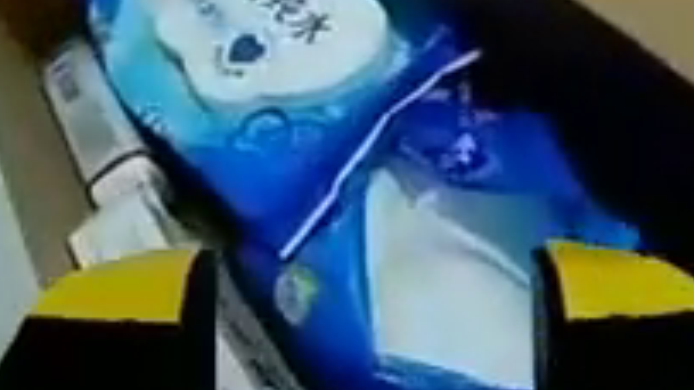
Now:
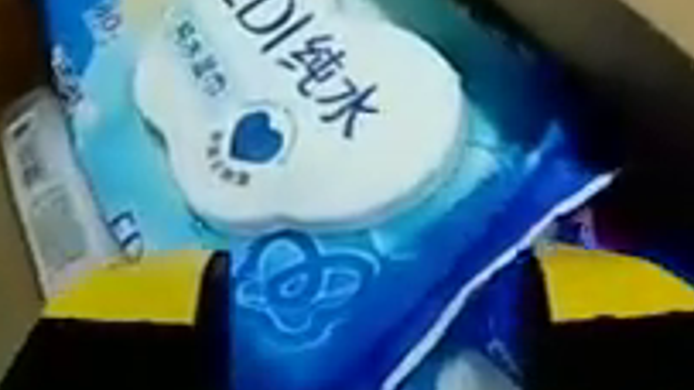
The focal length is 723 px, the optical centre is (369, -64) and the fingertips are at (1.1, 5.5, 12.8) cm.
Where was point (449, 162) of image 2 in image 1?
[379, 59]
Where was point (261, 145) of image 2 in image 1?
[250, 53]
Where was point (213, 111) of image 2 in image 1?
[215, 35]
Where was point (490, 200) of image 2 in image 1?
[402, 74]
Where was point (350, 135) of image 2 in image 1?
[311, 43]
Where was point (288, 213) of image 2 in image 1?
[269, 93]
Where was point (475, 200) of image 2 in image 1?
[394, 79]
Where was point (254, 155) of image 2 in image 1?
[246, 59]
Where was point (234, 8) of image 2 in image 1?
out of view
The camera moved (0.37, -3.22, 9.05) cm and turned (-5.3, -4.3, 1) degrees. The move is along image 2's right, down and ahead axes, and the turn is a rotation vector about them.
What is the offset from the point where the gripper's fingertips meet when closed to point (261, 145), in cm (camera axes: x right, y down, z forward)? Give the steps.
Match in image 1: (250, 53)
Lens distortion: small
Without the rotation = (250, 53) rotated by (5.3, 4.3, -1) degrees = (308, -14)
Shift in y = -14 - 145 = -159 px
Pixels from centre = -14 - (-64) = 50 px
Depth = (focal length * move down - pixels from centre * move ahead) / shift = (723 * (-3.22) - 50 * 9.05) / (-159) = (-2328.06 - 452.5) / (-159) = -2780.56 / (-159) = 17.5 cm
Right of the camera: about -2.7 cm
Down from the camera: about 5.2 cm
Offset = (right, down, depth) - fingertips = (-2.7, 5.2, 17.5) - (1.1, 5.5, 12.8) = (-3.8, -0.3, 4.7) cm
Is that point where the fingertips would close? no
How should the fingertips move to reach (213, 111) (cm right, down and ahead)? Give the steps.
Match in image 1: (215, 35)
Lens distortion: small
Without the rotation = (215, 35) rotated by (5.3, 4.3, -1) degrees = (273, -31)
Shift in y = -31 - 111 = -142 px
Pixels from centre = -31 - (-64) = 33 px
Depth = (focal length * move down - pixels from centre * move ahead) / shift = (723 * (-3.22) - 33 * 9.05) / (-142) = (-2328.06 - 298.65) / (-142) = -2626.71 / (-142) = 18.5 cm
Right of the camera: about -4.1 cm
Down from the camera: about 4.6 cm
Offset = (right, down, depth) - fingertips = (-4.1, 4.6, 18.5) - (1.1, 5.5, 12.8) = (-5.2, -0.9, 5.7) cm
Is that point where the fingertips would close? no
